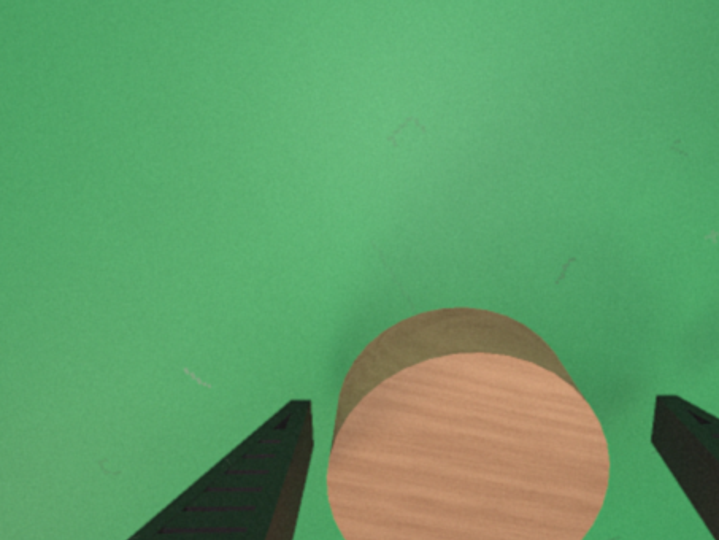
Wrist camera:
Depth of the spot at (199, 335) from the viewer in inches? Just the number.
Answer: 4.6
Can you tell how far the spot at (183, 389) is from the camera in inches? Just the number.
Answer: 4.7
Taking depth into account, what's the distance between the cylinder seen at (464, 455) and the spot at (411, 213) in inches? Just the number.
Answer: 1.8
